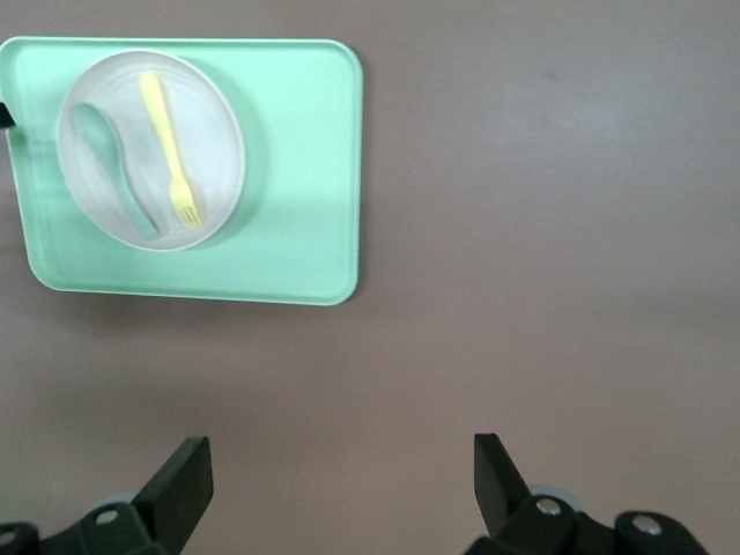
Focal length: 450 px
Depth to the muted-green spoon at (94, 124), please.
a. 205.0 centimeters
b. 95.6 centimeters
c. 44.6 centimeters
c. 44.6 centimeters

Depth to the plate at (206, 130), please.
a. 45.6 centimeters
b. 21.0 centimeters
a. 45.6 centimeters

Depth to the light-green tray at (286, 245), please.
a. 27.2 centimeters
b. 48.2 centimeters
b. 48.2 centimeters

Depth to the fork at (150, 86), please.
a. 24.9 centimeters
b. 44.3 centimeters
b. 44.3 centimeters

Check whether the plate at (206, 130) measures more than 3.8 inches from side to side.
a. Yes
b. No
a. Yes

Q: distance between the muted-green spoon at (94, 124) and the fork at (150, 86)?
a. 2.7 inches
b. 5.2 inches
a. 2.7 inches

